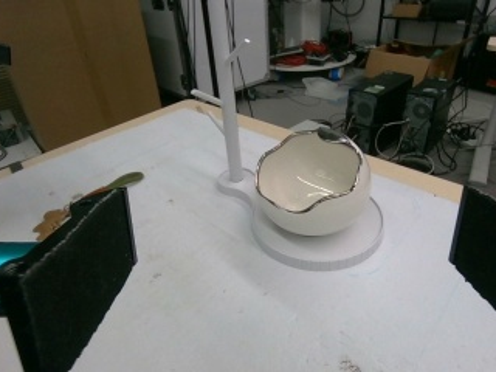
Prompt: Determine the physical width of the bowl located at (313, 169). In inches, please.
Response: roughly 5.0 in

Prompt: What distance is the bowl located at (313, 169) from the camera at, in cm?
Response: Its depth is about 42.3 cm.

